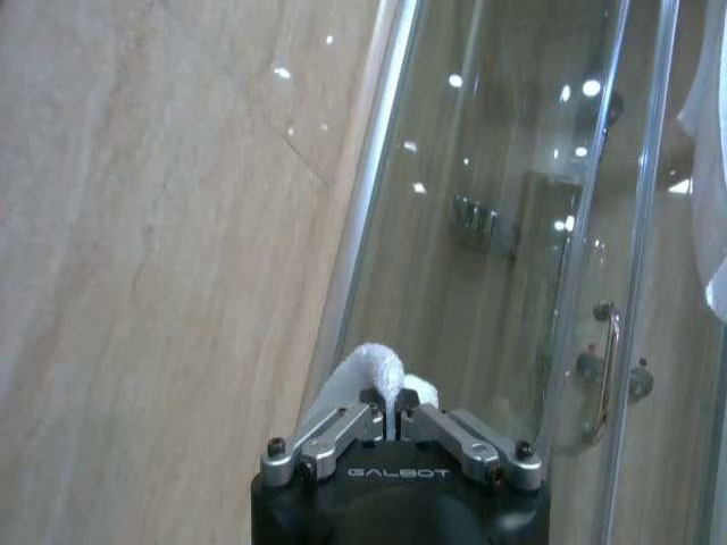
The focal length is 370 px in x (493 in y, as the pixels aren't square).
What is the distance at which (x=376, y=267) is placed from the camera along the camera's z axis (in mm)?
680

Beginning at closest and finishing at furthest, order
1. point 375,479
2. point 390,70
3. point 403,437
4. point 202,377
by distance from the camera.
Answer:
point 375,479 < point 403,437 < point 202,377 < point 390,70

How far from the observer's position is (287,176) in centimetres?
52.6

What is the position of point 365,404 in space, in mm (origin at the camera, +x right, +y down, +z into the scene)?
(-2, 42, 160)

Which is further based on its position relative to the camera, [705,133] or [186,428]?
[705,133]

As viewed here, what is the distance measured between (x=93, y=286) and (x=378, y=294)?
42.9cm

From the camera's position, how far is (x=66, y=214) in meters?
0.301

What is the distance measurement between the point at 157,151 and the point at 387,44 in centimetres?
51.6

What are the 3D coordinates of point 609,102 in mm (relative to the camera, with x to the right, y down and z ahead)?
(377, -205, 585)

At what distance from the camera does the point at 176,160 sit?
37.8 centimetres

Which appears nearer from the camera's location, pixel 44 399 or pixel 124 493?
pixel 44 399

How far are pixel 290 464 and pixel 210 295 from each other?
13.79 inches

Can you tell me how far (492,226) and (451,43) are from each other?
29.2 cm

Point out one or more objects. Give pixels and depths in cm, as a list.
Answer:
- towel [370,369]: 18.6 cm

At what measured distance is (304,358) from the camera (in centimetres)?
61.5

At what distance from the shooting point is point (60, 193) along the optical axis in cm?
29.6

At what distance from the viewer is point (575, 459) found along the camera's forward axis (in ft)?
1.655

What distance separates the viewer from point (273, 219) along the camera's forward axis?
51.1 centimetres
